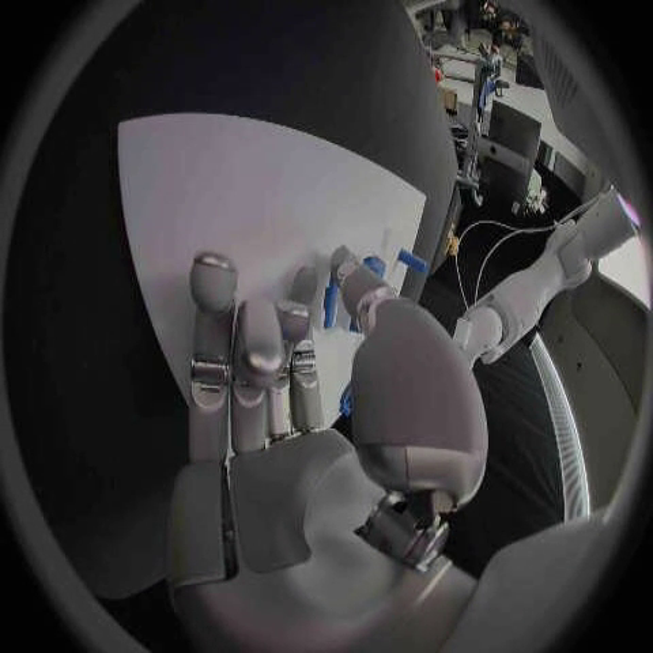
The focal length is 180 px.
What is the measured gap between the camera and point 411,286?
0.459m

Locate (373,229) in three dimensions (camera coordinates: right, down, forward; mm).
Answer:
(56, -83, 183)

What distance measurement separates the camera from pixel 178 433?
0.344 feet

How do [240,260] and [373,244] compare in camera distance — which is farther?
[373,244]

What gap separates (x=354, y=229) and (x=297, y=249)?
0.067m

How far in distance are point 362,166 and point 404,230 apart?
0.151 meters

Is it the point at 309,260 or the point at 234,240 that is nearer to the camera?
the point at 234,240

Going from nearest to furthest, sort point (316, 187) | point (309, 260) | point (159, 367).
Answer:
point (159, 367) → point (316, 187) → point (309, 260)

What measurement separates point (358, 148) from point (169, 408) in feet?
0.691

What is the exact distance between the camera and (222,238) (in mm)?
82

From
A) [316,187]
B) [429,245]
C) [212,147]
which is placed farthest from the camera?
[429,245]

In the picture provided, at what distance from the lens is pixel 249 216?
88 millimetres

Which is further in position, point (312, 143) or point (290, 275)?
point (290, 275)

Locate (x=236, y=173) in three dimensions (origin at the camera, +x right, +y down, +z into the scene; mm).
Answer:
(-42, -60, 72)

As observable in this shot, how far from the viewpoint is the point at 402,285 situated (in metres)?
0.369

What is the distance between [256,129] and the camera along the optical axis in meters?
0.068

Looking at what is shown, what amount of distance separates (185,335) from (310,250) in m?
0.096

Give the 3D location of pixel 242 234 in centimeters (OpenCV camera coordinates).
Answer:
(-4.3, -4.0, 9.0)

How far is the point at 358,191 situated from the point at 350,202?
1.3cm

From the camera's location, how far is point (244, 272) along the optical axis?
0.327 ft

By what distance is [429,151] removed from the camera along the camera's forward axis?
224 mm

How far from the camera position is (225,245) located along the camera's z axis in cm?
8.5

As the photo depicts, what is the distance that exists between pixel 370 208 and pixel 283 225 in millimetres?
103
